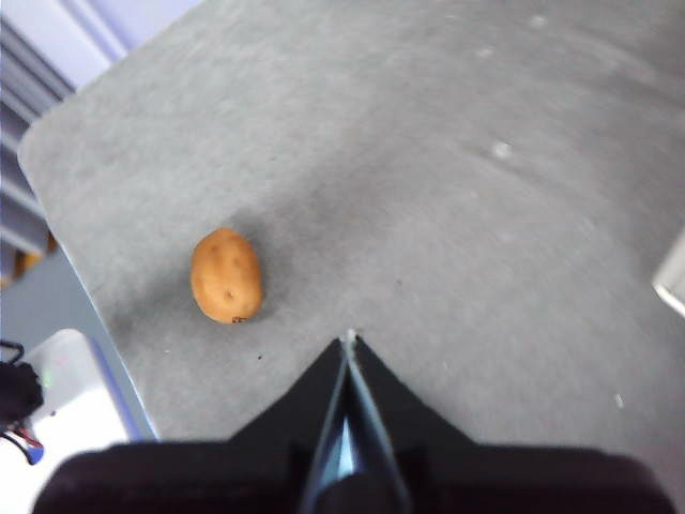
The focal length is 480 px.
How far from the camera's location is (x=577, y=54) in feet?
1.643

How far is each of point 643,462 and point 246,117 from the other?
1.698 feet

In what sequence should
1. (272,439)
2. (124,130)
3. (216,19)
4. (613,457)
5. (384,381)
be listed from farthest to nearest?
(216,19) → (124,130) → (384,381) → (272,439) → (613,457)

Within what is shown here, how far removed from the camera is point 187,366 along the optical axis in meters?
0.458

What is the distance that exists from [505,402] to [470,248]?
0.445ft

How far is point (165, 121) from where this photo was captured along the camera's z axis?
0.618m

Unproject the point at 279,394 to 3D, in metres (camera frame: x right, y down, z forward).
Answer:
(-0.062, 0.122, 0.424)

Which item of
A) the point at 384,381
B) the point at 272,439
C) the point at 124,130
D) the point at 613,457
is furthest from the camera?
the point at 124,130

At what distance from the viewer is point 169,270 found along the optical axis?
51.3 cm

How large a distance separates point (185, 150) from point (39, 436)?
0.340m

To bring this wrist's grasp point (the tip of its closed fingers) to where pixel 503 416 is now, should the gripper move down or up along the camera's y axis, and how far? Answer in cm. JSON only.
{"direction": "down", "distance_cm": 9.7}

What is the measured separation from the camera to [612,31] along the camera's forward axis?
50.2 centimetres

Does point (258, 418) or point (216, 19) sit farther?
point (216, 19)

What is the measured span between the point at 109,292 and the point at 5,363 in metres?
0.111

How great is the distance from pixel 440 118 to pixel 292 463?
494mm

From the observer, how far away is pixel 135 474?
0.174ft

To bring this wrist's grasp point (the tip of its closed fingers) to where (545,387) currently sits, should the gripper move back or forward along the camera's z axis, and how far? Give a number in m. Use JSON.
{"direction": "forward", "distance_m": 0.239}

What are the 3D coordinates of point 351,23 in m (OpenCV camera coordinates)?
(0.001, -0.294, 0.613)

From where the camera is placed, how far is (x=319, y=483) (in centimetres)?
8.3

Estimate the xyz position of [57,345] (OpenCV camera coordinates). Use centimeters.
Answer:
(-30.6, 9.4, 50.6)

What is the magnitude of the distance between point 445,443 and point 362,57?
0.570 m

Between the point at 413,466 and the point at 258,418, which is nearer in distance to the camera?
the point at 413,466

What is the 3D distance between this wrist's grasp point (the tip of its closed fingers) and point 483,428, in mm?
279

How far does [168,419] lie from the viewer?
1.438 ft

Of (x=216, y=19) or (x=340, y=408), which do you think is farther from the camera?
(x=216, y=19)

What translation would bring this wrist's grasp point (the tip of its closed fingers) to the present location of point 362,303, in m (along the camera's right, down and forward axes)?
(0.010, 0.018, 0.308)

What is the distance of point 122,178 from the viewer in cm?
59.2
